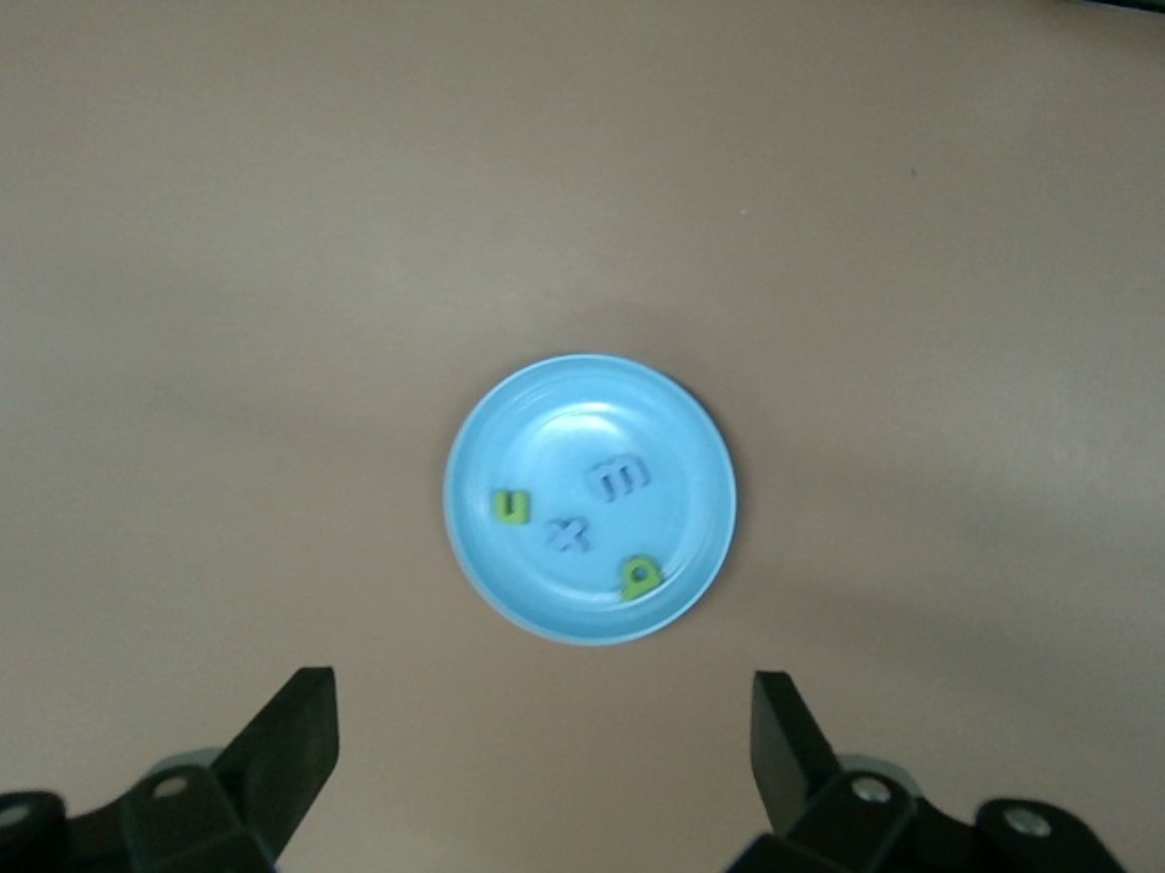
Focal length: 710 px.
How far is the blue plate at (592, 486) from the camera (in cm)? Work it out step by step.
Physical size ≈ 20.1 cm
Opposite edges: (445, 499), (736, 499)
Size in the image = 736 − 445 = 291 px
Depth = focal length × physical size ÷ size in the image = 710 × 20.1 ÷ 291 = 49.0 cm
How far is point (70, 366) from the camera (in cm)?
56.5
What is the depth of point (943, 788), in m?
0.481
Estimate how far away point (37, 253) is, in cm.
56.1
